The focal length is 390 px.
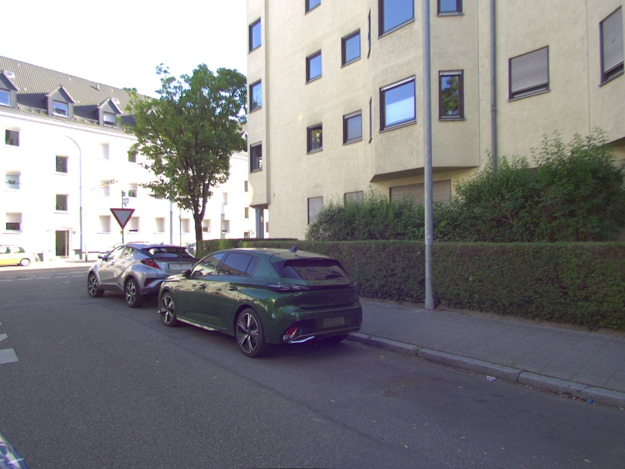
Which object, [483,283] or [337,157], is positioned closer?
[483,283]

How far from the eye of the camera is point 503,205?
7970 millimetres

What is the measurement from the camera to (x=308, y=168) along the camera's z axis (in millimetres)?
15190

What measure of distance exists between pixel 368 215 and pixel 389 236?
0.96 meters

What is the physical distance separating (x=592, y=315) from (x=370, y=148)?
7.92 metres

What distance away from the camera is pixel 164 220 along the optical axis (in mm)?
36855

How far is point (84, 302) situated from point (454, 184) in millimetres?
10402

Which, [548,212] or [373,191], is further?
[373,191]

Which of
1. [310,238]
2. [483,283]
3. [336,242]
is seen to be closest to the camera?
[483,283]

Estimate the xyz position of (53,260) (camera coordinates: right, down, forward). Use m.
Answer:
(-20.30, 2.02, 29.59)

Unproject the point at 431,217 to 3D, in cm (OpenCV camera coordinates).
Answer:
(234, -33, 787)

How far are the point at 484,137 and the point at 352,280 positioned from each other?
6.76 metres

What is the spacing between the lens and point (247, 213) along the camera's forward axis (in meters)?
46.0

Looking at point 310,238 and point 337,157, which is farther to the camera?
point 337,157

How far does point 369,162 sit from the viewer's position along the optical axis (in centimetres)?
1300

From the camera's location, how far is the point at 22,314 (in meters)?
8.12

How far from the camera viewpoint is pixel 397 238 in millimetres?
10018

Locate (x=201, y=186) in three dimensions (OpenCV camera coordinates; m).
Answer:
(-6.13, -2.57, 21.23)

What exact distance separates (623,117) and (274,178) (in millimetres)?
11790

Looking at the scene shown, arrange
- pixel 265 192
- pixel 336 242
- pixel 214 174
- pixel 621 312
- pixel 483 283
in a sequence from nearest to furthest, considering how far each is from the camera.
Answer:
1. pixel 621 312
2. pixel 483 283
3. pixel 336 242
4. pixel 265 192
5. pixel 214 174

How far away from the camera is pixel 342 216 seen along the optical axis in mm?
11800

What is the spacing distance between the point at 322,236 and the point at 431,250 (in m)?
5.16

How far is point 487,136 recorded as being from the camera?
33.6 ft
